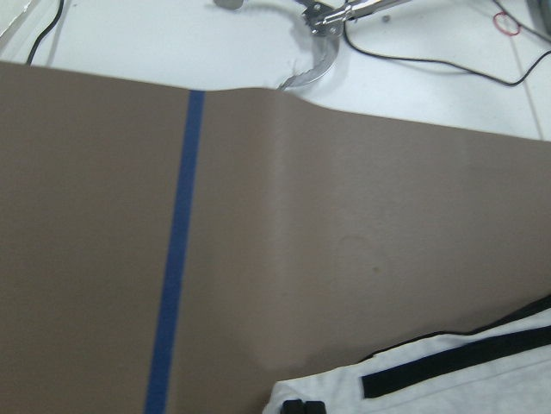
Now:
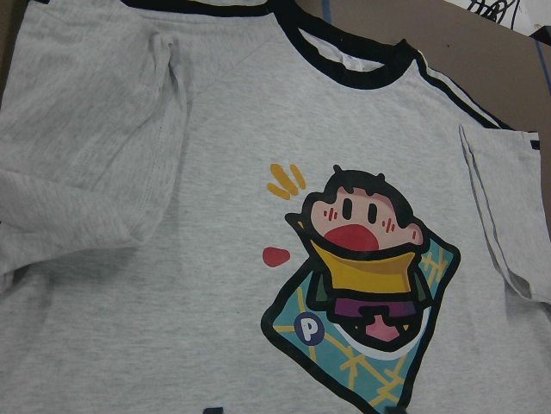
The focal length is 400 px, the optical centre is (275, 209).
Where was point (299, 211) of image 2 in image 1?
out of view
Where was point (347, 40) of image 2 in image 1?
out of view
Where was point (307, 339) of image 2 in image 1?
out of view
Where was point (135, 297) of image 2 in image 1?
out of view
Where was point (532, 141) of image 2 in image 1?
out of view
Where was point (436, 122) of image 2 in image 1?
out of view
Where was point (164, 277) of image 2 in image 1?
out of view
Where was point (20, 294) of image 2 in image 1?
out of view
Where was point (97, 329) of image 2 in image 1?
out of view
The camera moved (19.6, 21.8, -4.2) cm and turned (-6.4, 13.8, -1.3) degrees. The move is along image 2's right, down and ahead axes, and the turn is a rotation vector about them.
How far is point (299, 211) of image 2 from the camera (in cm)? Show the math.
In image 1: out of view, so can't triangulate
Depth ≈ 33.4 cm
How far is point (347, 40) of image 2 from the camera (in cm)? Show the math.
In image 1: out of view, so can't triangulate
Depth ≈ 42.5 cm
